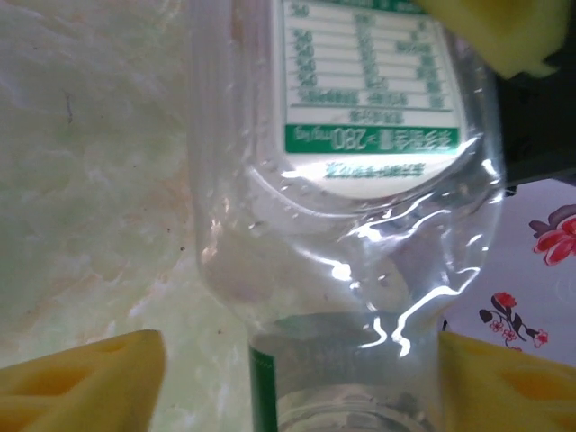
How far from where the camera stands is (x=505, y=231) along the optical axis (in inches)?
20.69

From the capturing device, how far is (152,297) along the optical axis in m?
0.247

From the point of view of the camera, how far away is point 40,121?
0.242m

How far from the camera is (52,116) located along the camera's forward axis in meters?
0.249

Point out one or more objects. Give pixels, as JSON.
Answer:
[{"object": "green-label bottle", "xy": [361, 180]}]

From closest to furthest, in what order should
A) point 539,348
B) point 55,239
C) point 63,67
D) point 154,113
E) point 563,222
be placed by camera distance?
point 55,239 < point 63,67 < point 154,113 < point 563,222 < point 539,348

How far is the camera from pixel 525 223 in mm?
509

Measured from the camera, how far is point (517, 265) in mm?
529

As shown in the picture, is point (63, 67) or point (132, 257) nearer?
point (132, 257)

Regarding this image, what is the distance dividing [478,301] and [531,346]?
0.099 m

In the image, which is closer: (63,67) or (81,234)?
(81,234)

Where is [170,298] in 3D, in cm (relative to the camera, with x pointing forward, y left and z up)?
(25.7, 8.6, -6.0)

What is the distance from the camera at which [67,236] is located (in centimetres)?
22.3

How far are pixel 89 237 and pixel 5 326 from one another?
6.8 cm

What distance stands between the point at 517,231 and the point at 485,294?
0.384ft

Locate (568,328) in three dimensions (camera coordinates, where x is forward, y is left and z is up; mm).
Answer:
(513, -411, -166)

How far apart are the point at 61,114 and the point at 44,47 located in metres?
0.061

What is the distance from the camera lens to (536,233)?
19.85 inches
